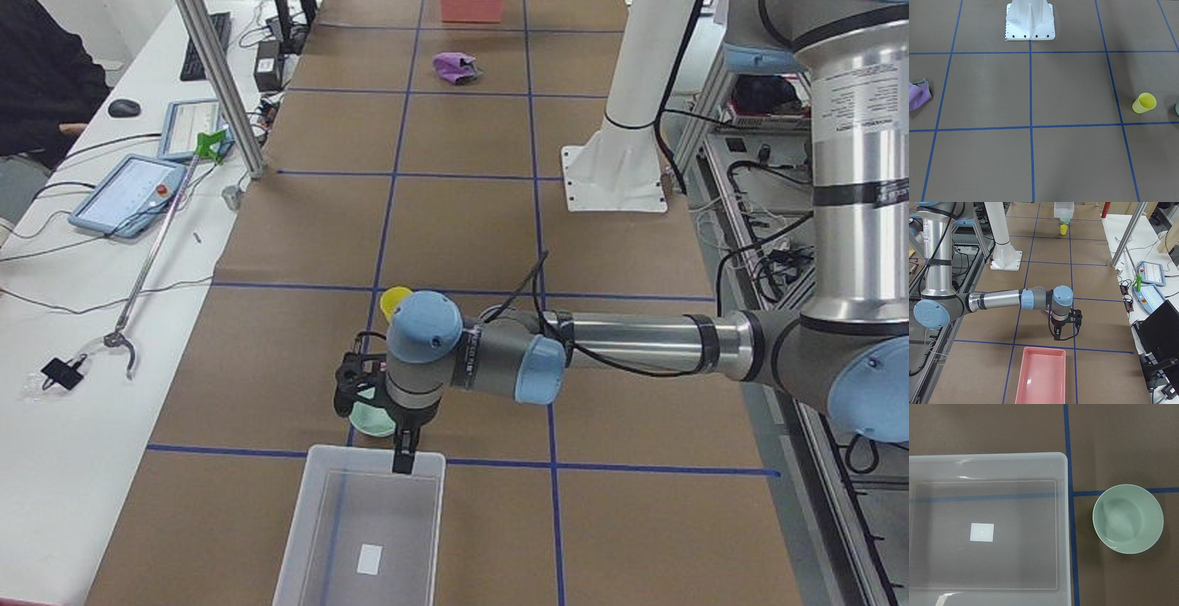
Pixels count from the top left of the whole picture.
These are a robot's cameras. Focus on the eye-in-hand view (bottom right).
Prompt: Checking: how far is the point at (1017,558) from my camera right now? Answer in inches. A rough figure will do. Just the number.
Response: 15

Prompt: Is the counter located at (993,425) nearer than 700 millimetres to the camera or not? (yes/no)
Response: yes

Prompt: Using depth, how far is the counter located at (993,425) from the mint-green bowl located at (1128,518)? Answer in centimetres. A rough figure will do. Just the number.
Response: 33

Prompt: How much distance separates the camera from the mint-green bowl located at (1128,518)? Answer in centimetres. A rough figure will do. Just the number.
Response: 38

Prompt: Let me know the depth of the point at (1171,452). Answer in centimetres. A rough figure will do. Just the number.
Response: 39

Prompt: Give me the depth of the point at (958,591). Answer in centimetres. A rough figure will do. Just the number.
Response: 37

